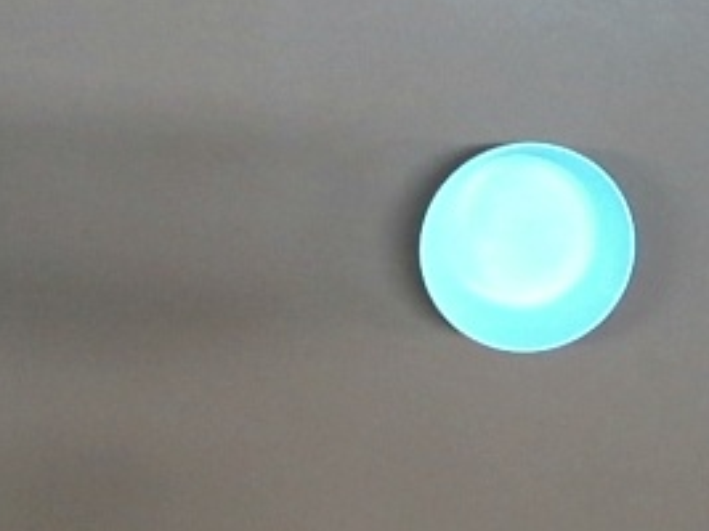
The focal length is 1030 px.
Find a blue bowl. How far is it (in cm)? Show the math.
Position in the image: (527, 245)
Edges: (418, 248), (635, 248)
Apparent size = 635 − 418 = 217 px
Real size ≈ 12.4 cm
Depth = focal length × real size / apparent size = 1030 × 12.4 / 217 = 58.9 cm
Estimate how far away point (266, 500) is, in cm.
64.5
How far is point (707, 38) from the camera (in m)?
0.580
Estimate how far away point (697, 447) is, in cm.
63.5
